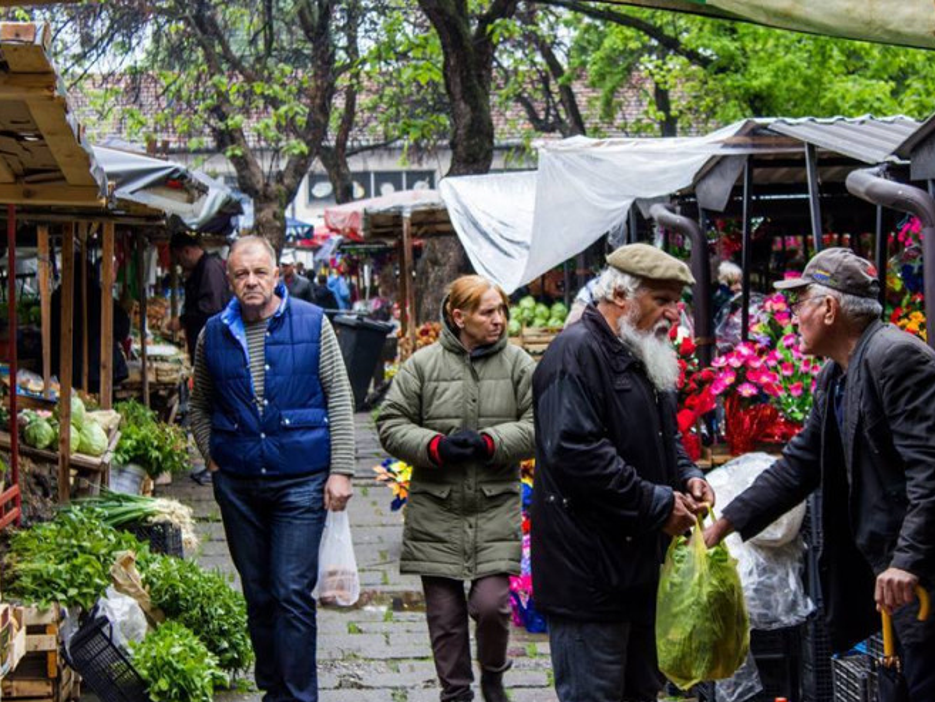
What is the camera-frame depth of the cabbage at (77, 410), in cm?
914.8
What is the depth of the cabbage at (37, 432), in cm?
840.6
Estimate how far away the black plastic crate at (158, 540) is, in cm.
776.6
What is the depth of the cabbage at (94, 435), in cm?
893.0
